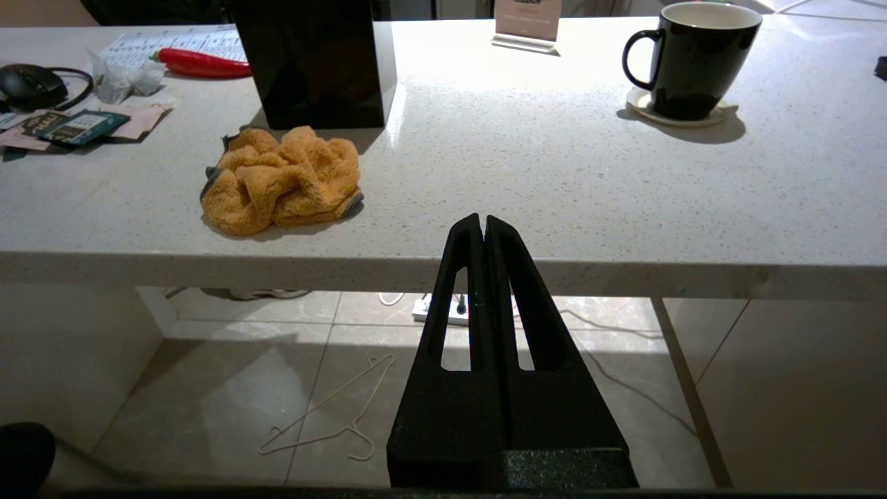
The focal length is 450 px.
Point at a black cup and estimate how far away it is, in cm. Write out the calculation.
Location: (703, 37)
Endpoints: (642, 31), (735, 76)
Span in pixels = sqrt((735 - 642)**2 + (76 - 31)**2) = 103 px
True span ~ 10.5 cm
Depth = focal length * true span / span in pixels = 450 * 10.5 / 103 = 45.9 cm
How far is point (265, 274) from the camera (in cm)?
35.6
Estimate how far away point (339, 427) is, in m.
1.203
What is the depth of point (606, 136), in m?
0.474
